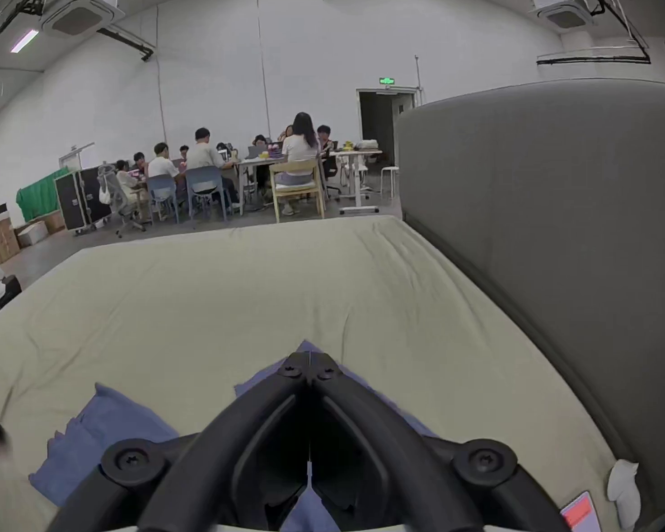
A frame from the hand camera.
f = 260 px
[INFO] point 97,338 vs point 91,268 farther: Point 91,268.
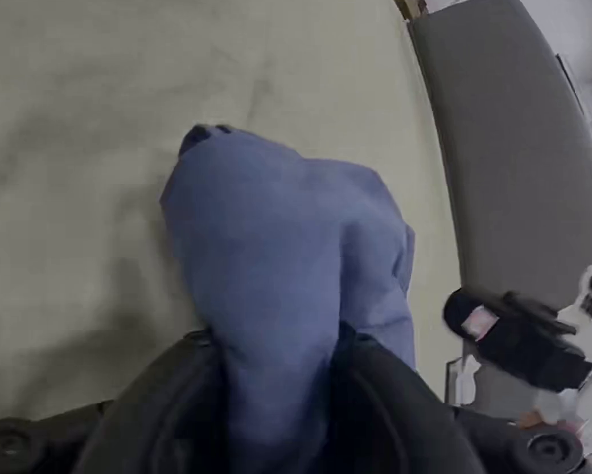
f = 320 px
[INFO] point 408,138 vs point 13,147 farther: Point 408,138.
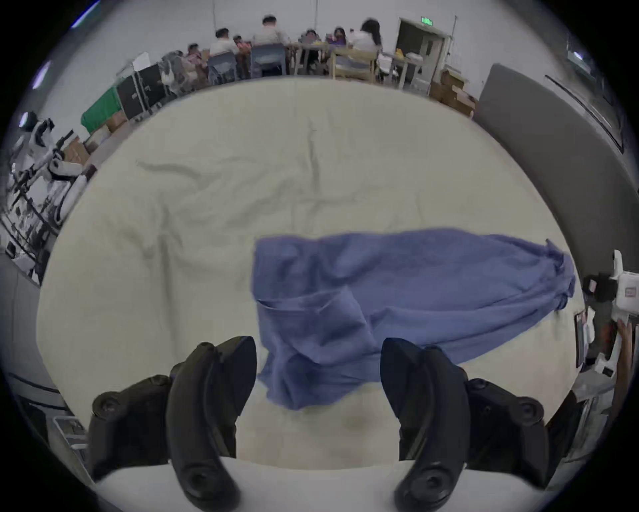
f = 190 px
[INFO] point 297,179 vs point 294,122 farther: Point 294,122.
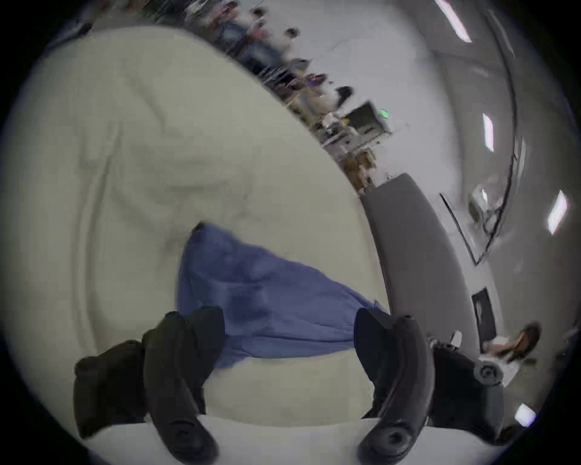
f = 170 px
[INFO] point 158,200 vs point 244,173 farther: Point 244,173.
